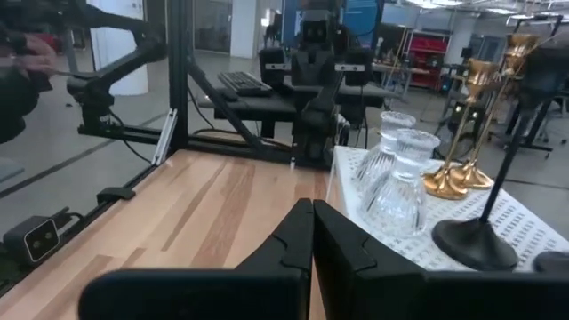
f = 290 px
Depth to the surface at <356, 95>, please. Somewhere near 112.8 cm.
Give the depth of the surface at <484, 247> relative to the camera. Close to 24.5 cm.
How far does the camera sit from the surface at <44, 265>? It's about 37.6 cm away.
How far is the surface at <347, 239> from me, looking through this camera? Approximately 7.1 cm.
